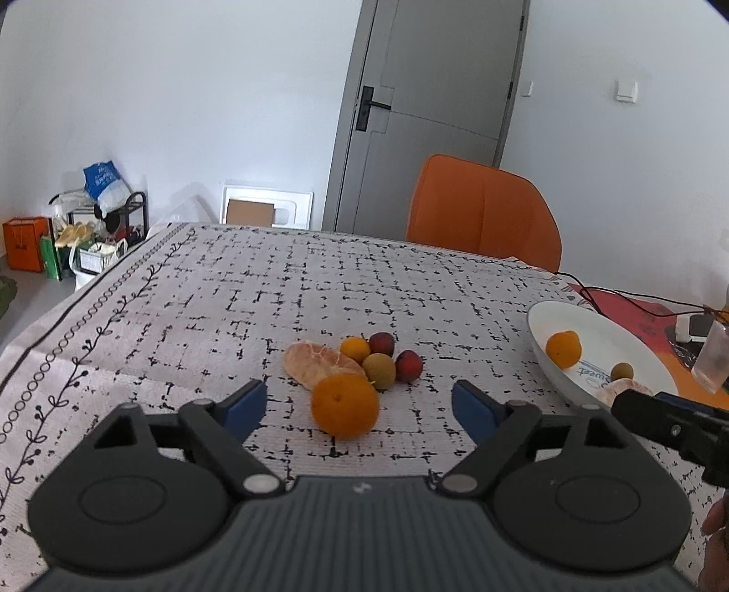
For the orange chair near (483, 214) and the point near (319, 364), whose distance to the camera is larger? Tell me briefly.
=> The orange chair lies farther out.
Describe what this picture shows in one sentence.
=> A black two-fingered gripper reaches over a speckled tabletop with a cluster of small fruits in the middle, and the room behind has white walls and a grey door.
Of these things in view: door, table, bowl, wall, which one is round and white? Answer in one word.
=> Bowl
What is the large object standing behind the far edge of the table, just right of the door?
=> an orange chair
